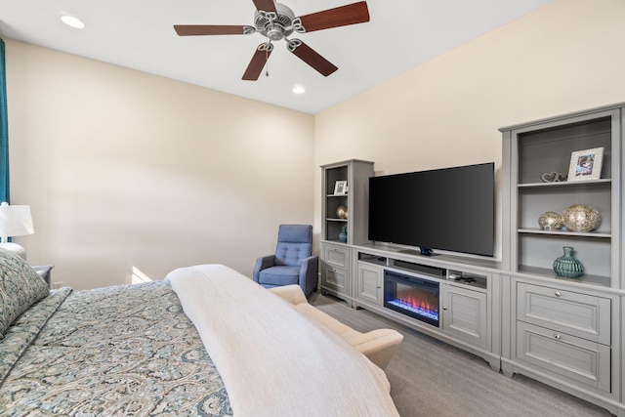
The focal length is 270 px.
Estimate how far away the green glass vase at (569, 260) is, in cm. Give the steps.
Opposite edges: (568, 246), (568, 278)
Actual span ≈ 23.2 cm
Span in pixels = 278 − 246 = 32 px
Distance = focal length × actual span / span in pixels = 270 × 23.2 / 32 = 195.8 cm
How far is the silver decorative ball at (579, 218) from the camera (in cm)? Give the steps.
Opposite edges: (562, 217), (600, 217)
Actual span ≈ 27.6 cm
Span in pixels = 600 − 562 = 38 px
Distance = focal length × actual span / span in pixels = 270 × 27.6 / 38 = 196.1 cm
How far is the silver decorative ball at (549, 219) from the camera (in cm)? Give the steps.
Opposite edges: (538, 221), (563, 221)
Actual span ≈ 19.7 cm
Span in pixels = 563 − 538 = 25 px
Distance = focal length × actual span / span in pixels = 270 × 19.7 / 25 = 212.8 cm
